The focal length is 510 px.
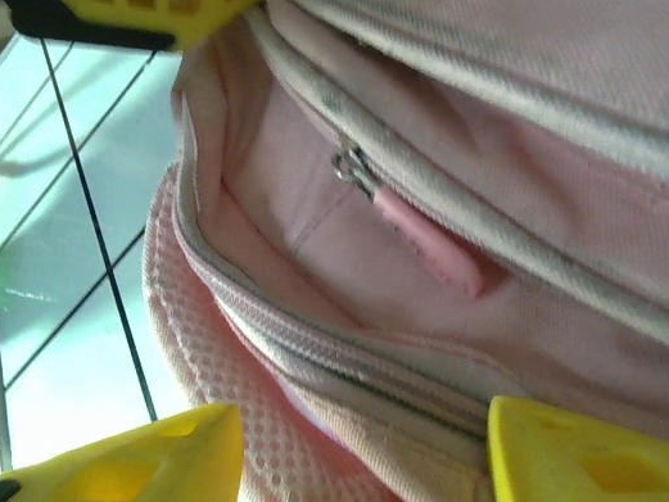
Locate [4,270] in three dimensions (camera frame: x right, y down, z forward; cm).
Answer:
(-20.8, 1.2, 32.5)

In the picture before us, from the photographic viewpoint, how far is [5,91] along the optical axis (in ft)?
1.359

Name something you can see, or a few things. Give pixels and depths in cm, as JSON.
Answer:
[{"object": "backpack", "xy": [365, 352], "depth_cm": 10.7}]

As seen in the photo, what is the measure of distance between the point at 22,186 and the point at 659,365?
14.76 inches

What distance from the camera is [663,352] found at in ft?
0.291

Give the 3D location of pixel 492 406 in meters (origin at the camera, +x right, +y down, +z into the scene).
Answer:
(0.028, 0.027, 0.088)

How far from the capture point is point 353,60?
4.95 inches

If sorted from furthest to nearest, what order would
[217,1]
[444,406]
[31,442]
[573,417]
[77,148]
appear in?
1. [77,148]
2. [31,442]
3. [217,1]
4. [444,406]
5. [573,417]

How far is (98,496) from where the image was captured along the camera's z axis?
7.4 centimetres

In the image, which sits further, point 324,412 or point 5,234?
point 5,234

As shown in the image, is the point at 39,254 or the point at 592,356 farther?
the point at 39,254

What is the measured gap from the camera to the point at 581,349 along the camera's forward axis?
0.097 m

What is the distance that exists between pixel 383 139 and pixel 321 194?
32 mm

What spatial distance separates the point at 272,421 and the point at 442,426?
3.8 centimetres

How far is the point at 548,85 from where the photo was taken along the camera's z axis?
0.277 feet

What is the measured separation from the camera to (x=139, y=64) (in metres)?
0.298

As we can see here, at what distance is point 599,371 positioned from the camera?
9.4cm

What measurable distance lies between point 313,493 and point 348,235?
6.2 centimetres
